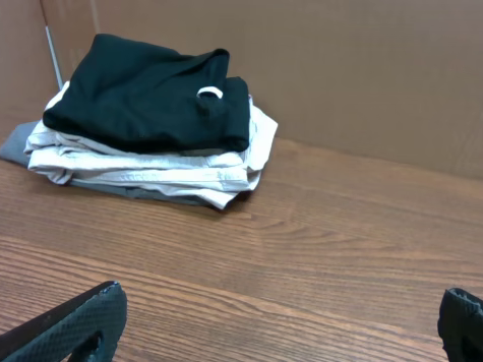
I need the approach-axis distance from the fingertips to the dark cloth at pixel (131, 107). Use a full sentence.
For the fingertips to be even with the dark cloth at pixel (131, 107), the arm must advance 31.6 cm.
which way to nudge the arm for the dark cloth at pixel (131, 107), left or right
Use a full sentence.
Relative to my fingers, the dark cloth at pixel (131, 107) is on my left.
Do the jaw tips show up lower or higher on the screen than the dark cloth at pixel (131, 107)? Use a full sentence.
The jaw tips are lower in the picture.
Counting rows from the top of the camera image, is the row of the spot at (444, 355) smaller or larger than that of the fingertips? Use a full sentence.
The row number is larger for the spot at (444, 355).
